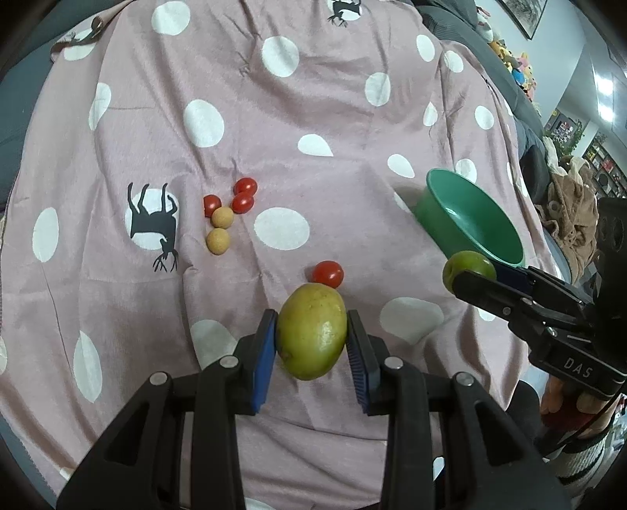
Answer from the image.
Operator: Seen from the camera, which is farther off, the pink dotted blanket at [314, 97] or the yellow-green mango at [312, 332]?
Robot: pink dotted blanket
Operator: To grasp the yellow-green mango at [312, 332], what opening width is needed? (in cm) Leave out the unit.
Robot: 3.1
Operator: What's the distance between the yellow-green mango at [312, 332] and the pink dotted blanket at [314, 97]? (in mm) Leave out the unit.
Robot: 372
